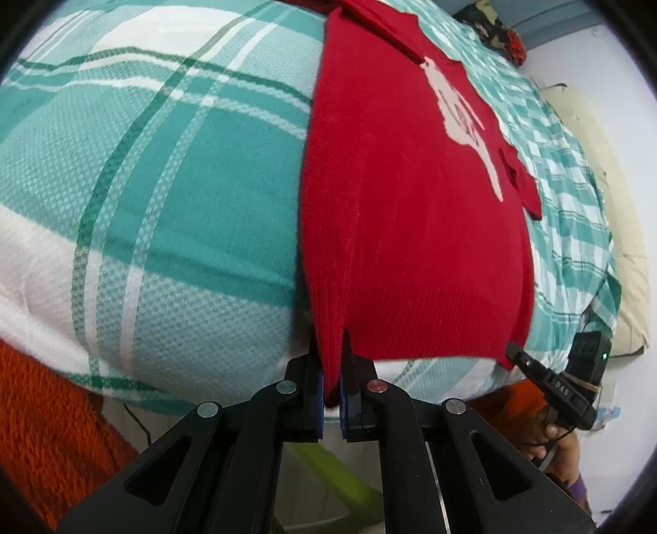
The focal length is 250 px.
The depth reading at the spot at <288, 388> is 3.0 inches.
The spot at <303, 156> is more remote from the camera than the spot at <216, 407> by 1.6 inches.
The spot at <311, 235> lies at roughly 4.0 inches from the camera.
